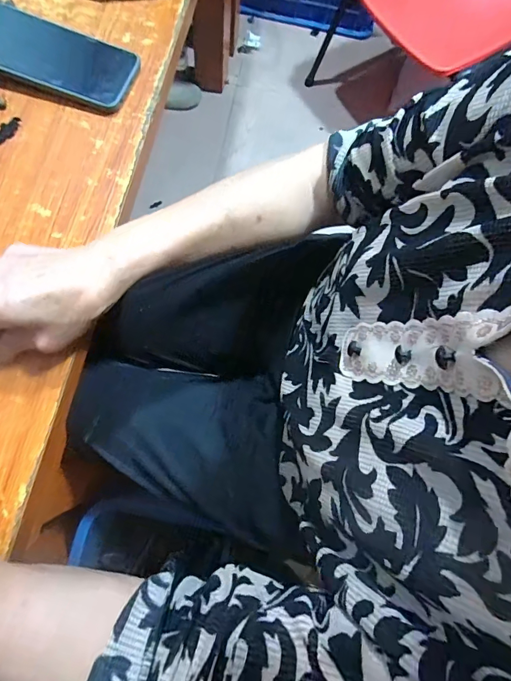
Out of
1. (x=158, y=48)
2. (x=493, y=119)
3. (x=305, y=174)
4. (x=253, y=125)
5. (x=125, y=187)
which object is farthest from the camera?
(x=253, y=125)

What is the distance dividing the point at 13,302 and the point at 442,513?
28.2 cm

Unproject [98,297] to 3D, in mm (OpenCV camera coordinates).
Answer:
(-115, -32, 285)

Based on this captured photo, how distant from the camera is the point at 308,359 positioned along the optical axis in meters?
0.33

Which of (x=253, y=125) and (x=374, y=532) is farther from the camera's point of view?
(x=253, y=125)

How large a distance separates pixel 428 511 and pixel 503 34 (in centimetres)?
164.3

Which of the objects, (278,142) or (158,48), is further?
(278,142)

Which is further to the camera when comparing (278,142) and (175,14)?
(278,142)

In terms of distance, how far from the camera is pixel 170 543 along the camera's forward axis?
0.72m

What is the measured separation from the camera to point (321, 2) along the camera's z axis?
1.21 metres

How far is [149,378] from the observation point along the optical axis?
0.46 meters

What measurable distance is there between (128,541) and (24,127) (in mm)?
636

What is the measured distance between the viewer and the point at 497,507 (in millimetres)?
178

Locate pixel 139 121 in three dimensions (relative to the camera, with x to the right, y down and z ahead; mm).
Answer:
(-122, -230, 391)

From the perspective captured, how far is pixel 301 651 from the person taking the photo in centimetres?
21.8

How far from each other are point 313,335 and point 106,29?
0.42m

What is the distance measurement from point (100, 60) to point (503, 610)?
527 mm

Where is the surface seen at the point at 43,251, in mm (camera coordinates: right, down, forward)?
(-165, -70, 297)

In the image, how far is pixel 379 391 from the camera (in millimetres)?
258

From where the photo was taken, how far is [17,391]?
32.7 cm

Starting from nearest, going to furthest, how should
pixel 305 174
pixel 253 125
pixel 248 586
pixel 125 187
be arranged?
1. pixel 248 586
2. pixel 305 174
3. pixel 125 187
4. pixel 253 125

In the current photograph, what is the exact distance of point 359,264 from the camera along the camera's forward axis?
0.28 m
